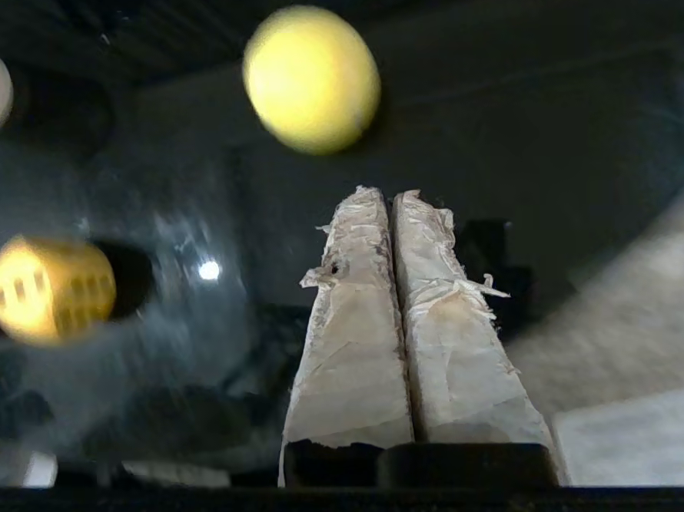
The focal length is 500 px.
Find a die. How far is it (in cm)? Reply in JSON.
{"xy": [52, 287], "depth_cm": 28.1}
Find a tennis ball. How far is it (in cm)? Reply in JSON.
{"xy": [311, 78], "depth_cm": 23.1}
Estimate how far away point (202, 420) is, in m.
0.307
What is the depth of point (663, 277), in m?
0.244
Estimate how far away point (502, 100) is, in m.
0.267
